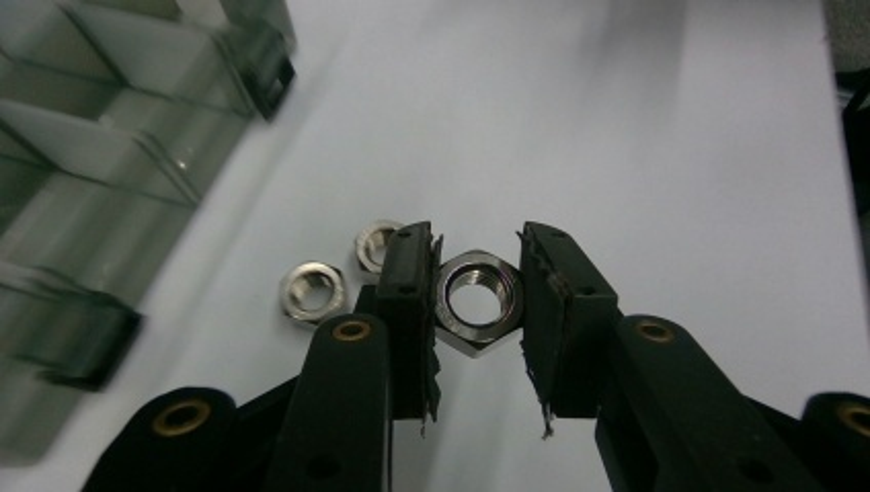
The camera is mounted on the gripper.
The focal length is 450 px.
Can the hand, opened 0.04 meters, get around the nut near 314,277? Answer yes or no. Yes
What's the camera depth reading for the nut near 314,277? 0.155 meters
